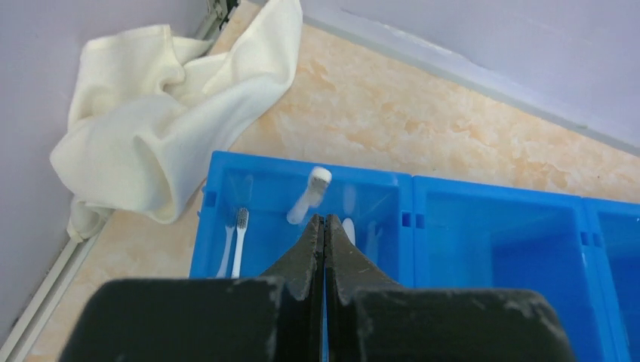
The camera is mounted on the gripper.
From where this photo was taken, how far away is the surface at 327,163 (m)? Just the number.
0.370
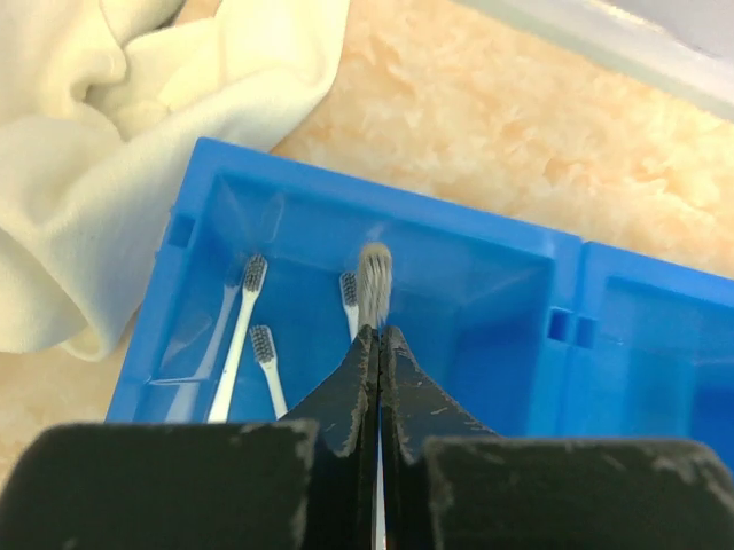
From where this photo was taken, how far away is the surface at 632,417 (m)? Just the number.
0.291
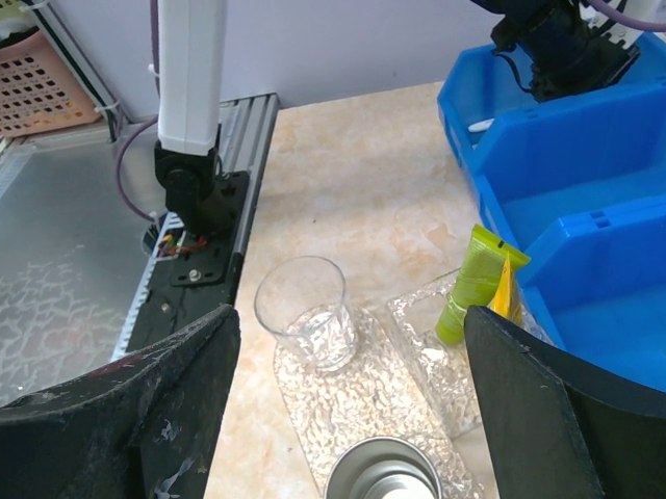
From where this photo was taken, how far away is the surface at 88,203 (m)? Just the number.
0.725
